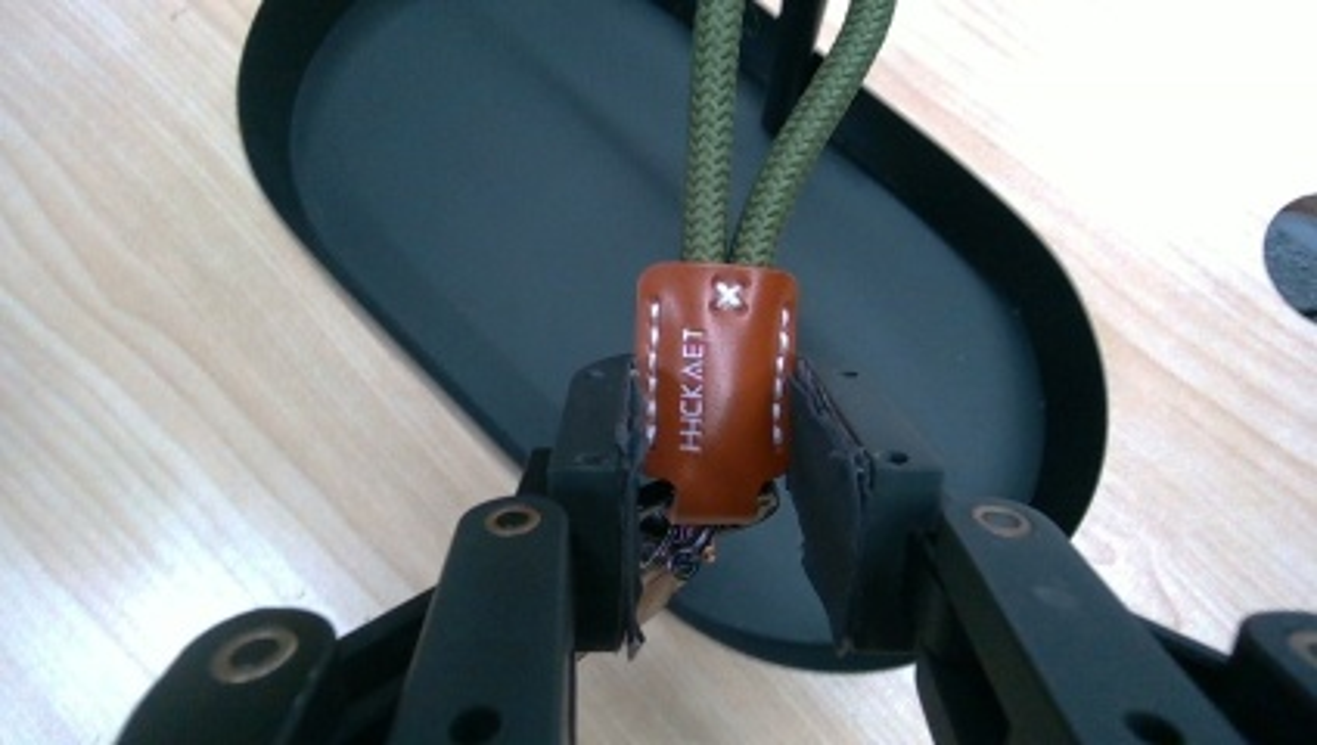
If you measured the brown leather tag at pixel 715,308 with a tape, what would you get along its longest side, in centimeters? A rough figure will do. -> 3 cm
